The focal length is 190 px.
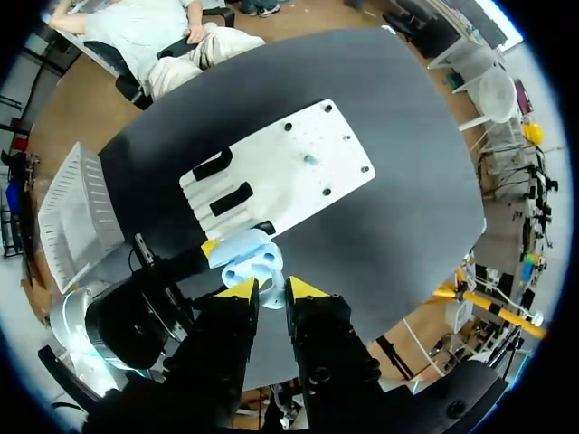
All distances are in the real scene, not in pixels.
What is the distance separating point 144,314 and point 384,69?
0.580 m

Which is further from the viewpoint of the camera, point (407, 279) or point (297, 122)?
point (407, 279)

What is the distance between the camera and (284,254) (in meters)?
0.303

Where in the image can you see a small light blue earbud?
[270, 294]

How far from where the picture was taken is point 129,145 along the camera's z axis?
28.4cm

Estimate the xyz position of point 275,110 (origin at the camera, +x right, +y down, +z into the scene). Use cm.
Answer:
(-0.6, -17.1, 29.5)

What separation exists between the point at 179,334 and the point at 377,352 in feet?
5.340

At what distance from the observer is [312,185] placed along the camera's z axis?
29.5 cm

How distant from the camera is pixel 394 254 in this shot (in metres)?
0.313

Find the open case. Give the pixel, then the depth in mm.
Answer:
(245, 254), 131 mm

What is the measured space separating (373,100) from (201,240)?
0.414 meters

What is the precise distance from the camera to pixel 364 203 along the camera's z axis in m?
0.306

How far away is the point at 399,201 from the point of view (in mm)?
310

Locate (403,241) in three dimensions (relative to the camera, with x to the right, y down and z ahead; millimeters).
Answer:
(241, 60, 313)

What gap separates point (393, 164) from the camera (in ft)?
1.007

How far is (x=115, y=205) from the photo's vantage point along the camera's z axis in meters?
0.287

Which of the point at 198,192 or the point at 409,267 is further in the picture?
the point at 409,267

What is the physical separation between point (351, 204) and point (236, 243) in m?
0.233
